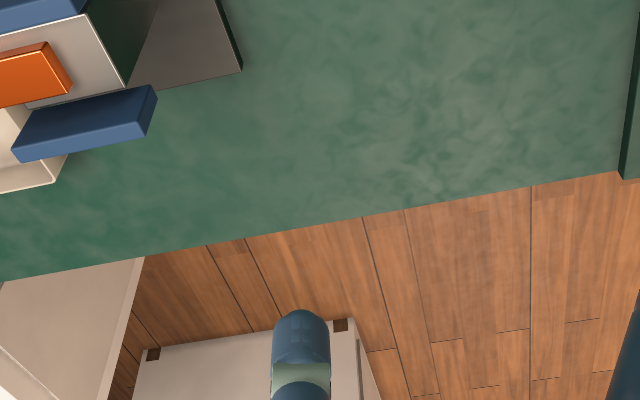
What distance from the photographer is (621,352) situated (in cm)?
6.2

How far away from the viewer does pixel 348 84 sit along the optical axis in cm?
60.0

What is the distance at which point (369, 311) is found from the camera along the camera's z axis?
219.3 centimetres

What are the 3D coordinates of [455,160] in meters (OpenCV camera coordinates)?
(0.154, -0.045, 0.671)

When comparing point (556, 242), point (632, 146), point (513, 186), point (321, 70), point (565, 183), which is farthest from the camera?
point (556, 242)

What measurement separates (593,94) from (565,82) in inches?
1.44

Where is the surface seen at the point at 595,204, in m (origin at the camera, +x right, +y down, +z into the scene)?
(0.858, 0.014, 1.836)

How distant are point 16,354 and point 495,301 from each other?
5.225 ft

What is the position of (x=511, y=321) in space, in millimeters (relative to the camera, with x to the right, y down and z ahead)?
(732, 464, 2253)

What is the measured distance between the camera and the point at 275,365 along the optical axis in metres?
0.17

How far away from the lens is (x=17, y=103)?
419 mm

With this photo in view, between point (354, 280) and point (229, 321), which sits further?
point (229, 321)

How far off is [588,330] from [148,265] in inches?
66.28

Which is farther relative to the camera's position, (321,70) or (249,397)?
(249,397)

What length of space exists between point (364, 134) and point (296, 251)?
134.5 cm

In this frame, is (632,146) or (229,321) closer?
(632,146)

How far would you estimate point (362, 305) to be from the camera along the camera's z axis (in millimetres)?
2168

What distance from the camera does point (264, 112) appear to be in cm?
62.2

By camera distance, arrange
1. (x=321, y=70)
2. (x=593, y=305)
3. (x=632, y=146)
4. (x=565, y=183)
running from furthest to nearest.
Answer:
(x=593, y=305) > (x=565, y=183) > (x=632, y=146) > (x=321, y=70)

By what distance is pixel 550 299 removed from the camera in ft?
7.10

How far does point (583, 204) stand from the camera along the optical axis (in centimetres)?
183.6

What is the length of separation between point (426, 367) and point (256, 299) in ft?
2.71

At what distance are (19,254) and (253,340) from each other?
1556mm
